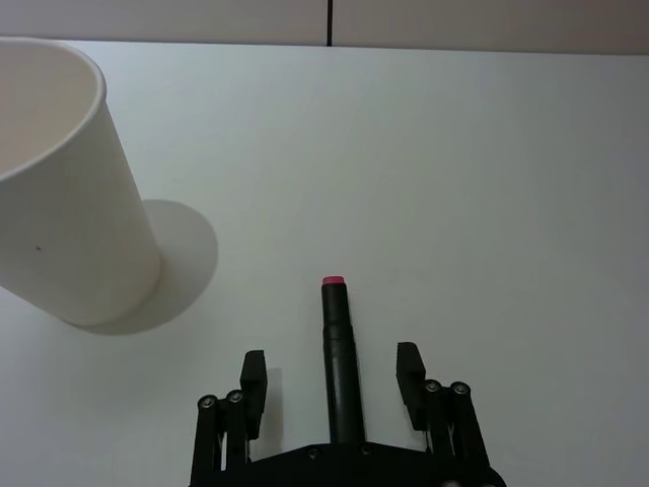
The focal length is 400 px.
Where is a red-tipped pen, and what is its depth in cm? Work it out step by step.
Pixel: (342, 380)
Edge pixels: (324, 361), (357, 358)
Apparent span = sqrt((357 - 324)^2 + (361 - 358)^2) = 33 px
True span ≈ 1.6 cm
Depth = focal length * true span / apparent span = 400 * 1.6 / 33 = 19.4 cm
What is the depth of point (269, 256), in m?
0.244
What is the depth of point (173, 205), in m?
0.262
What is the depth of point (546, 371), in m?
0.212
